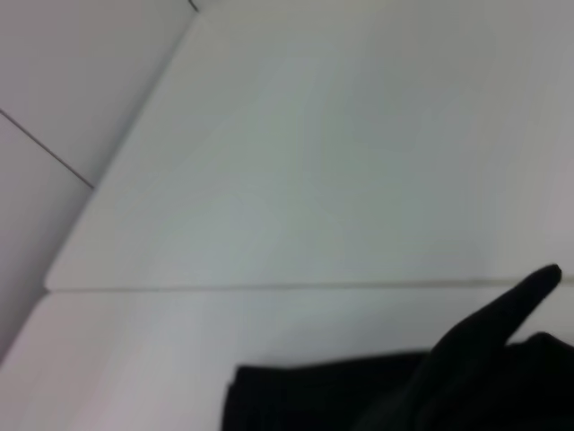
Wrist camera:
camera-to-point (414, 356) distance ... 35.9 cm.
closer to camera (point (326, 382) vs point (74, 382)) ... Point (326, 382).
true distance point (193, 211) to point (326, 382) ... 30.1 cm.
